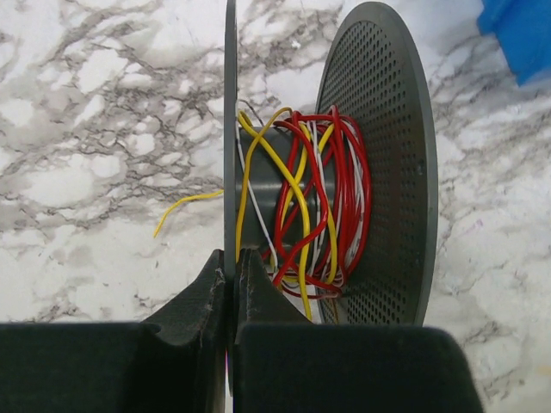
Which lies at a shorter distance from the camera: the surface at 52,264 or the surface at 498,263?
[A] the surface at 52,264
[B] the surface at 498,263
B
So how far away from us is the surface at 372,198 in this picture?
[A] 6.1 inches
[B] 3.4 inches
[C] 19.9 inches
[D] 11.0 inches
A
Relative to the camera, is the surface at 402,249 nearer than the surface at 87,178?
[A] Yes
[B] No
A
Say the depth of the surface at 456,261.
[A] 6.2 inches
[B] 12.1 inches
B
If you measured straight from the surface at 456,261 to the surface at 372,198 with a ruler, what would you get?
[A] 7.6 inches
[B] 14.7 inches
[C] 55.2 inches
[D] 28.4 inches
A
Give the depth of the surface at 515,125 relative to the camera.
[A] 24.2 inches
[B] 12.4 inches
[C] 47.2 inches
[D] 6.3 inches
B
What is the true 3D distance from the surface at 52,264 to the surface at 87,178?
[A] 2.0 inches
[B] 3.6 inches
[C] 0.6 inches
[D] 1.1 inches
B
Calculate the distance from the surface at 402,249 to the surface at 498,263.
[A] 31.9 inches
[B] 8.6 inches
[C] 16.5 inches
B
